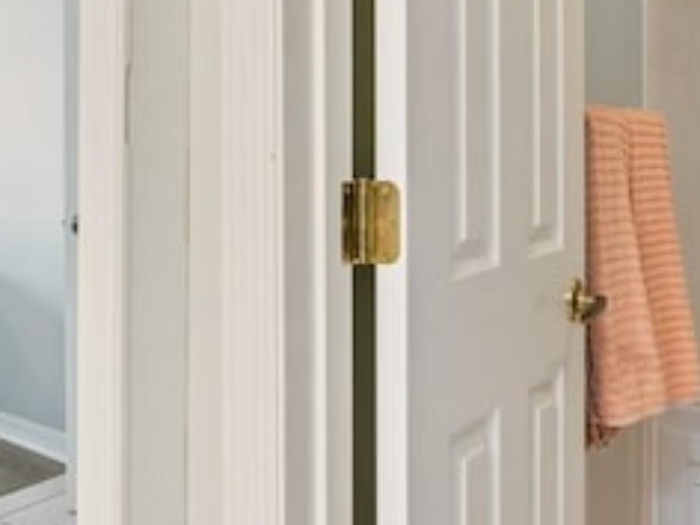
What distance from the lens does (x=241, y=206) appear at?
3.03 feet

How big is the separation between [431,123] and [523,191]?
0.32m

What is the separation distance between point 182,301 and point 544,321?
0.63 metres

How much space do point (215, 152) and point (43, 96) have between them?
0.25 m

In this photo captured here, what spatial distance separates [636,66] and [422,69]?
58.4 inches

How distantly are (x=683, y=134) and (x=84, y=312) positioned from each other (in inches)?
88.0

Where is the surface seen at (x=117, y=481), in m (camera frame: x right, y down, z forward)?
(-0.26, 0.23, 0.96)

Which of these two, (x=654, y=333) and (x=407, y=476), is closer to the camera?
(x=407, y=476)

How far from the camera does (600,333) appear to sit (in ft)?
5.92

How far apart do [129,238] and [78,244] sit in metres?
0.09

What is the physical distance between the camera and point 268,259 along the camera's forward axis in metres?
0.91

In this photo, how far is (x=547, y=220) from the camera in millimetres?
1415

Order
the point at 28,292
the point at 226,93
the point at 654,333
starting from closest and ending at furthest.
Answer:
1. the point at 226,93
2. the point at 28,292
3. the point at 654,333

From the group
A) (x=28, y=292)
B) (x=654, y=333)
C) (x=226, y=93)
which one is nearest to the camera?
(x=226, y=93)

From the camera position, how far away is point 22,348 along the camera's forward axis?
1.11 m

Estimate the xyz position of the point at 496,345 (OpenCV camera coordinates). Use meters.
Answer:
(0.19, 0.11, 1.25)

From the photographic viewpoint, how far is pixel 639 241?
78.4 inches

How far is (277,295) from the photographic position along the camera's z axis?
36.1 inches

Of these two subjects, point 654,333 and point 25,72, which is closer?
point 25,72

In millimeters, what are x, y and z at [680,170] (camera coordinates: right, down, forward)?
(978, -290, 2726)

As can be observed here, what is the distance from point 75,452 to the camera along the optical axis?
1018 mm

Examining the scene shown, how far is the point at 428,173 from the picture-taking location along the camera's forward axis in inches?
40.8

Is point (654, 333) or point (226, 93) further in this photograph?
point (654, 333)
